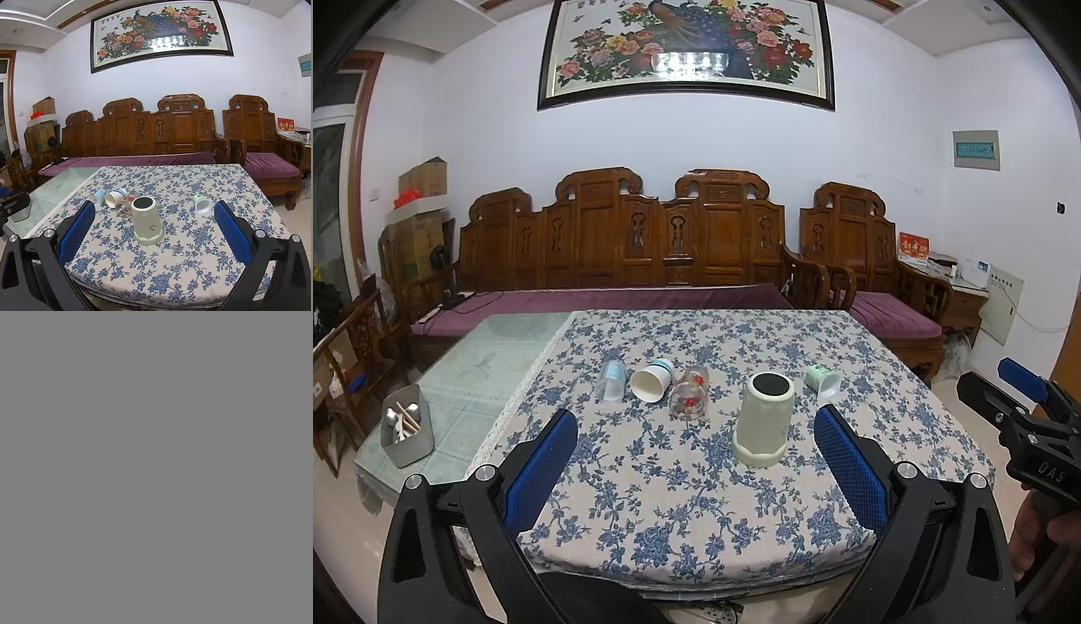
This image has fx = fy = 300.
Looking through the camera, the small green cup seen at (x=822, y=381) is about 0.55 m away.
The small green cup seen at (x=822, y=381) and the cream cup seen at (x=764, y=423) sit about 0.23 m from each other.
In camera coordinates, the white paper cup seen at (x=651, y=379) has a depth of 0.55 m.
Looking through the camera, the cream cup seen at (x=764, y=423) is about 0.39 m away.
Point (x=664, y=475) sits 0.40 m from the camera.
